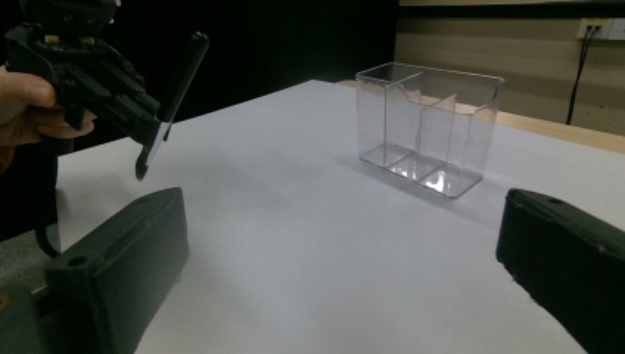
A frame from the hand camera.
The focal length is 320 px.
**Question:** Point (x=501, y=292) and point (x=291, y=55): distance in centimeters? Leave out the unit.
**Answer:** 96.7

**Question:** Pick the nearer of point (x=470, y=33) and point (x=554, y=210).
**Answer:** point (x=554, y=210)

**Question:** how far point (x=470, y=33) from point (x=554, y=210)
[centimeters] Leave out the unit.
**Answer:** 159.4

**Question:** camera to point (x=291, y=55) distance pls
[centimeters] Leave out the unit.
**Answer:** 103.5

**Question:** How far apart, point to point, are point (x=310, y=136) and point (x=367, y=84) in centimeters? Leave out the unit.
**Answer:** 14.7

